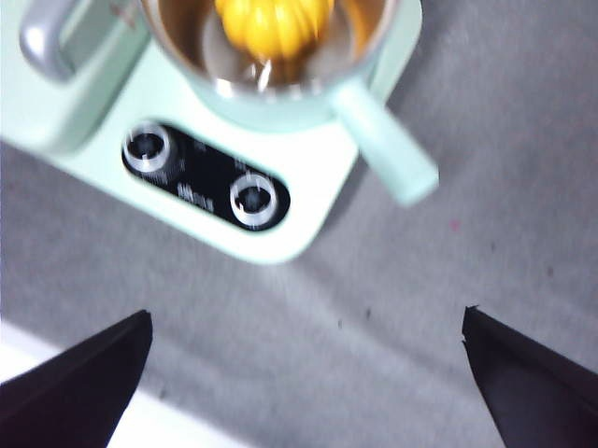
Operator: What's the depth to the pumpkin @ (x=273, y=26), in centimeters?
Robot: about 27.9 cm
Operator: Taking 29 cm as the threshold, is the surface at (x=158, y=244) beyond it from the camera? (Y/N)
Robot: Y
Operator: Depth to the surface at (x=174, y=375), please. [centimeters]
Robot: about 35.8 cm
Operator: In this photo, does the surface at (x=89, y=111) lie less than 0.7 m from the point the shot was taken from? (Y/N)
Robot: Y
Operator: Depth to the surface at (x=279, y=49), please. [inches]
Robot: about 11.5 in
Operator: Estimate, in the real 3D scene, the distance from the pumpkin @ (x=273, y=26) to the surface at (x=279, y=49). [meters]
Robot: about 0.016 m
